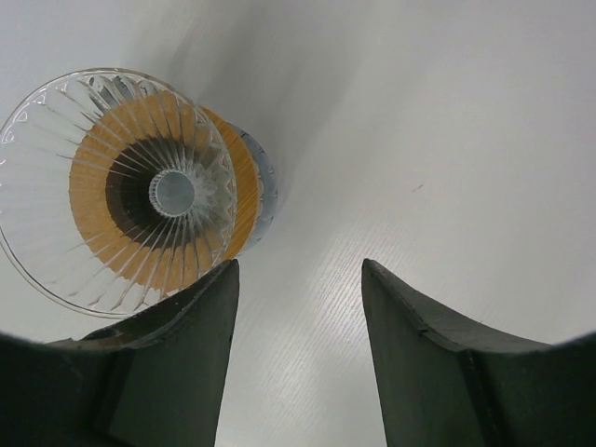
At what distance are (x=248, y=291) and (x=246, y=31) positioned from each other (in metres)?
0.207

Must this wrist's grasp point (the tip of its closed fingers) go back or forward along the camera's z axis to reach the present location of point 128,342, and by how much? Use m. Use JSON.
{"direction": "back", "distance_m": 0.080}

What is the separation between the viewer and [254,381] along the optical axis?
1.007 ft

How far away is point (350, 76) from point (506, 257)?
194mm

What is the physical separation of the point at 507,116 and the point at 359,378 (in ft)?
0.807

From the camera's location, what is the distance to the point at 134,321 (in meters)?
0.084

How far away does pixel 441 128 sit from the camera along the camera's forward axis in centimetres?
28.9

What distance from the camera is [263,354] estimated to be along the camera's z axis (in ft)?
1.000

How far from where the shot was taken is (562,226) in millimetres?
296

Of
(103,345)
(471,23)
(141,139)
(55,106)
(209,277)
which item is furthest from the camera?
(471,23)

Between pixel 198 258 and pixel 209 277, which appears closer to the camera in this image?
pixel 209 277

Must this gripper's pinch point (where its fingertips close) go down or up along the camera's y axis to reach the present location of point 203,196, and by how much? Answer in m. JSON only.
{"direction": "up", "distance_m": 0.033}

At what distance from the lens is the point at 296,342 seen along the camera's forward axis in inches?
11.96

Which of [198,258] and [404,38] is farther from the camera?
[404,38]

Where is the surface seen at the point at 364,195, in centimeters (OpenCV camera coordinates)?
(5.0, -2.5, 29.4)

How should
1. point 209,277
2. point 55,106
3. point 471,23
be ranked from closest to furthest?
1. point 209,277
2. point 55,106
3. point 471,23

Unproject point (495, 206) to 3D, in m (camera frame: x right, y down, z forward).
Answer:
(0.158, -0.016, 0.295)

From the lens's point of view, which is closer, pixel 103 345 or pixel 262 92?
pixel 103 345

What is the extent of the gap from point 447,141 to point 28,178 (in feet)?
0.899

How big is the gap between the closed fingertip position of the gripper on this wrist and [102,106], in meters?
0.109

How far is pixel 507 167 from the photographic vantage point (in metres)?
0.292

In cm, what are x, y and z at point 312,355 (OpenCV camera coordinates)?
(0.9, 10.8, 30.5)

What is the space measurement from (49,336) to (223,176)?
265 mm

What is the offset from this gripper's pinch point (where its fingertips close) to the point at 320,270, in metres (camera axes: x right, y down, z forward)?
(0.016, 0.020, 0.149)

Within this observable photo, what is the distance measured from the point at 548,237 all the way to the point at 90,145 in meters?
0.333

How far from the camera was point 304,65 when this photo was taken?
0.935 ft

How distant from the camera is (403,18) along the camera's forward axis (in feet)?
0.927
